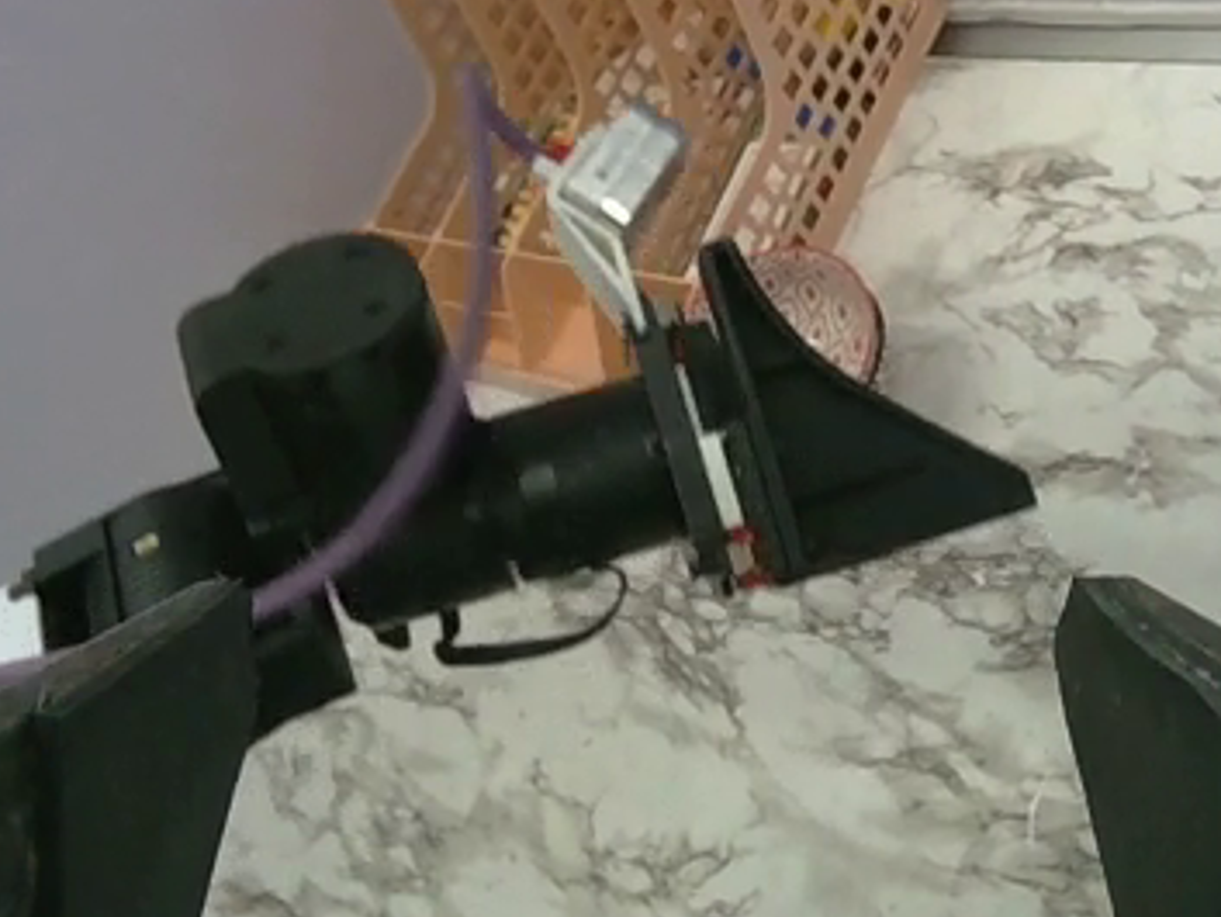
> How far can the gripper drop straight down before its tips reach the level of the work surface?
466 millimetres
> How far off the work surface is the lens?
577 millimetres
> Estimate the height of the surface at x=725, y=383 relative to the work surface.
302 millimetres
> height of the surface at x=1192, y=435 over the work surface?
0 millimetres
